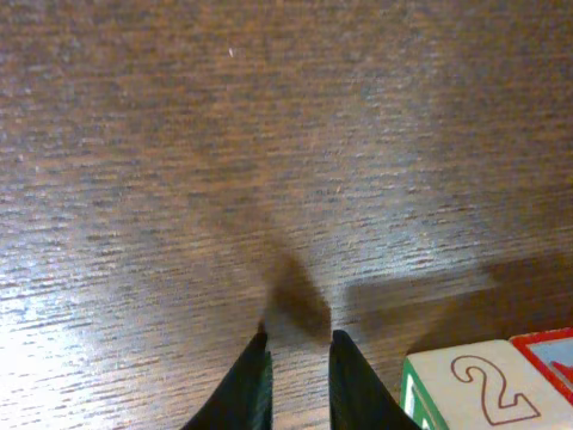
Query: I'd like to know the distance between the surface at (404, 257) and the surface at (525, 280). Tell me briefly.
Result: Around 3.8cm, point to point.
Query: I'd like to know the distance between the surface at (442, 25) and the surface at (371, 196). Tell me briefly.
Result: Around 3.7cm, point to point.
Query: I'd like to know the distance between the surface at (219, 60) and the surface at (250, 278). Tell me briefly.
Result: Around 4.7cm, point to point.
